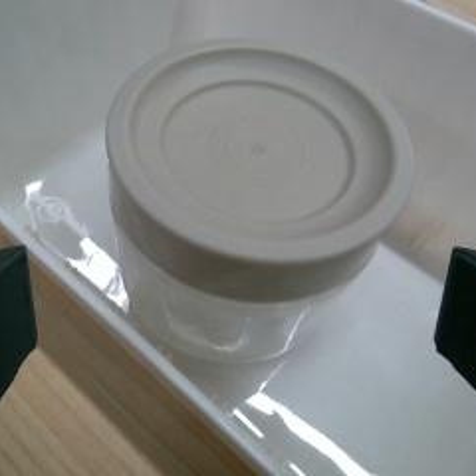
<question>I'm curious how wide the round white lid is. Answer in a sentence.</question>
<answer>That'd be about 0.072 m.</answer>
